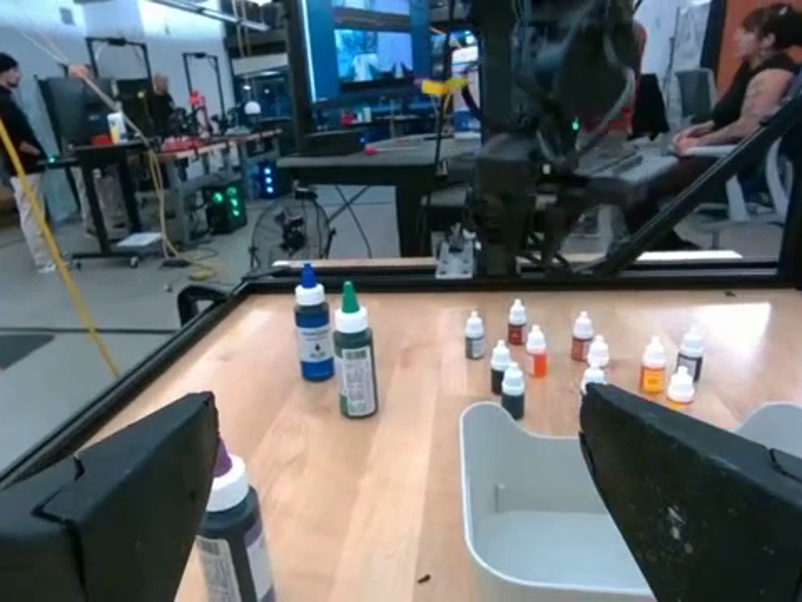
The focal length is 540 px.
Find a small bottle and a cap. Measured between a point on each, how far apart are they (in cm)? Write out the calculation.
Small bottle: pixel (313, 308), depth ≈ 49.8 cm
Cap: pixel (680, 385), depth ≈ 39.2 cm
Gap across the image ≈ 28.0 cm
Depth gap = 49.8 - 39.2 = 10.6 cm
Total distance = √(gap across the image² + depth gap²) = √(28.0² + 10.6²) = 29.9 cm
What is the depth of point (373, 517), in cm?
34.6
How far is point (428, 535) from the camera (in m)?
0.33
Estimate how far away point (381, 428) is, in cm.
43.9
